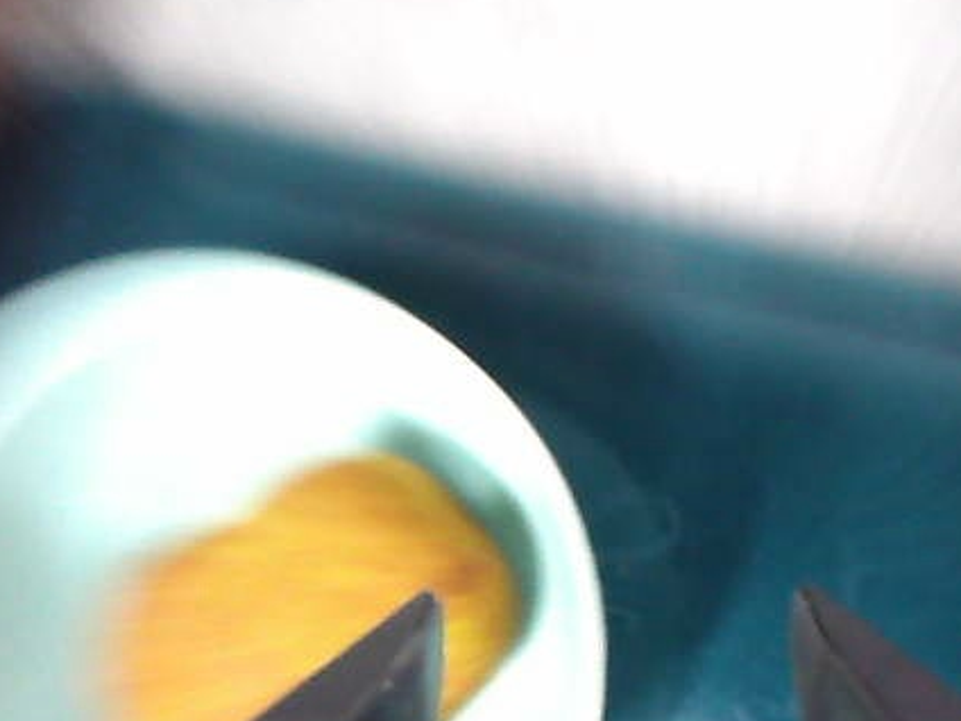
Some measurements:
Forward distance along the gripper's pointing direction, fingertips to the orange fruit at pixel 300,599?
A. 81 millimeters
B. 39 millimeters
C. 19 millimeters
B
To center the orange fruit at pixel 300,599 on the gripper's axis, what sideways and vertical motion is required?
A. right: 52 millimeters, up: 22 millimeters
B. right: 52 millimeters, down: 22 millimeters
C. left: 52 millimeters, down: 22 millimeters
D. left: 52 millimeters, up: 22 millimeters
C
